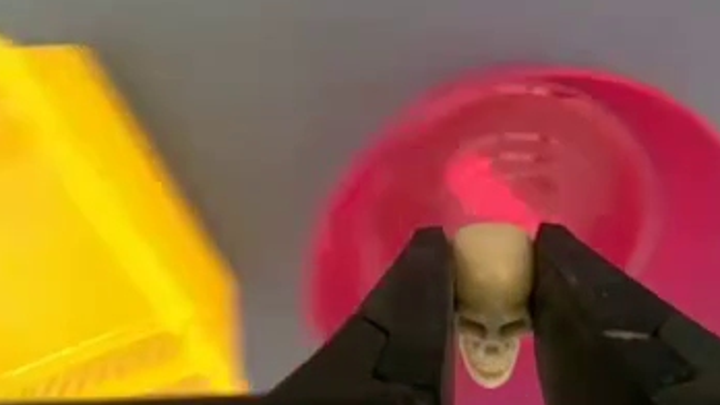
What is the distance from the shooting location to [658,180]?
0.639 ft

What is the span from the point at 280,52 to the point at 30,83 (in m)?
0.067

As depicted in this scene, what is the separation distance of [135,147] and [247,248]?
0.047 metres

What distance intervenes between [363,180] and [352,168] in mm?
12

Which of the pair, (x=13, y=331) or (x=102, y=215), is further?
(x=13, y=331)

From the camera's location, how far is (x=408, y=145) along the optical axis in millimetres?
198

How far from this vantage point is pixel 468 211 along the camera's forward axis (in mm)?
207

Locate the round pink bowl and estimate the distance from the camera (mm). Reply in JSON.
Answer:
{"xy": [673, 217], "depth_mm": 194}

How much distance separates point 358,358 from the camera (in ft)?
0.216

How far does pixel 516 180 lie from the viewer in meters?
0.203

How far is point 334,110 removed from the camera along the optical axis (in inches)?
7.73

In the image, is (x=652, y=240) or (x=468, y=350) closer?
(x=468, y=350)

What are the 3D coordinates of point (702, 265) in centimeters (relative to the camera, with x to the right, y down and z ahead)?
(9.7, 1.8, 18.4)

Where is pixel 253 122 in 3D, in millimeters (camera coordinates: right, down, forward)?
(-30, -23, 199)

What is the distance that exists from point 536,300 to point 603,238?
12.7 centimetres

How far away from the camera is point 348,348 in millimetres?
69

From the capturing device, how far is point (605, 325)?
0.233 feet

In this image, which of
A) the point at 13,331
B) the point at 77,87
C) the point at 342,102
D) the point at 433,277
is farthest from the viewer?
the point at 13,331
